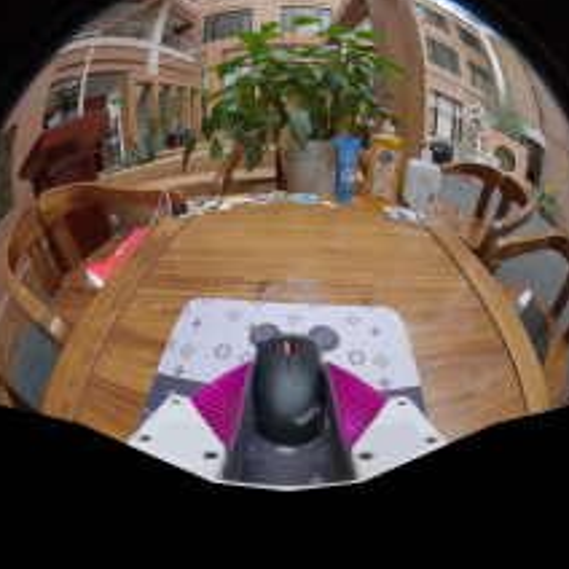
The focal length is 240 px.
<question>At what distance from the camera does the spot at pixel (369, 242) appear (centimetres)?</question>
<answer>approx. 38.6 centimetres</answer>
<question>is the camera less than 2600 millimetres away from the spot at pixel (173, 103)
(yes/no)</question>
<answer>no</answer>
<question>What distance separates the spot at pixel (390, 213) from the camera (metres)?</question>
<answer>approx. 0.465 metres</answer>
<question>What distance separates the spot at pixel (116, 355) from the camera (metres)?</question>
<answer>approx. 0.209 metres</answer>
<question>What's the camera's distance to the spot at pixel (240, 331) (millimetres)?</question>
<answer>approx. 243 millimetres</answer>
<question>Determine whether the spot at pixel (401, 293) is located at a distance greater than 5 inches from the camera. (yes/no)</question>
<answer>yes</answer>
